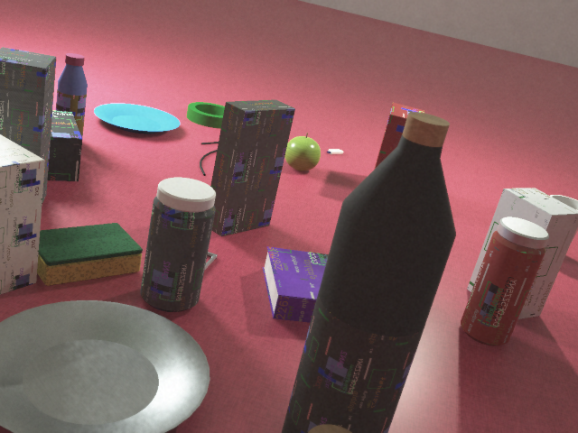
farther from camera: the sponge at x=86, y=253 or the bottle at x=73, y=89?
The bottle.

Estimate depth: the spot at x=78, y=60. Roughly is fine.
1092 mm.

depth from camera for the jar at x=504, y=280
Roughly is fine.
786 mm.

I'm wondering how far the plate at x=88, y=370 is from the bottle at x=73, y=89. Roughly is fine.
619 mm.

Depth-wise, the plate at x=88, y=370 or the spot at x=536, y=310: which comes first?
The plate at x=88, y=370.

How far does the spot at x=245, y=135 lie from the point of view of this shot? Roughly is fine.
890 mm.

Along the viewing direction, how far away is the spot at x=353, y=199? Roughly is fine.
492 mm.

